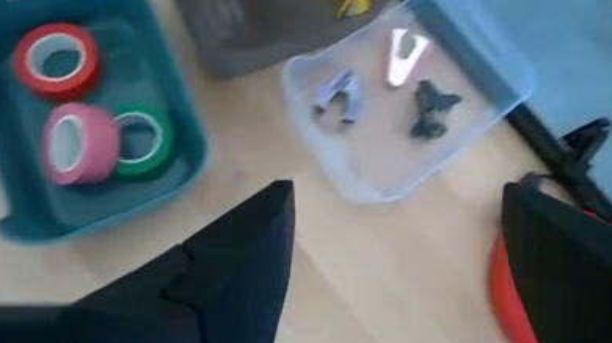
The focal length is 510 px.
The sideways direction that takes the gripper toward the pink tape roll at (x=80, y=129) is left.
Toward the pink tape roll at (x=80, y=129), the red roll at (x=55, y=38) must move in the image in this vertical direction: down.
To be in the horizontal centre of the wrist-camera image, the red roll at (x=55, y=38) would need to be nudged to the right.
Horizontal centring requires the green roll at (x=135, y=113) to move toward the right.
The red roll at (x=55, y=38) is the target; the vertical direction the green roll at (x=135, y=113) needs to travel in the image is up.
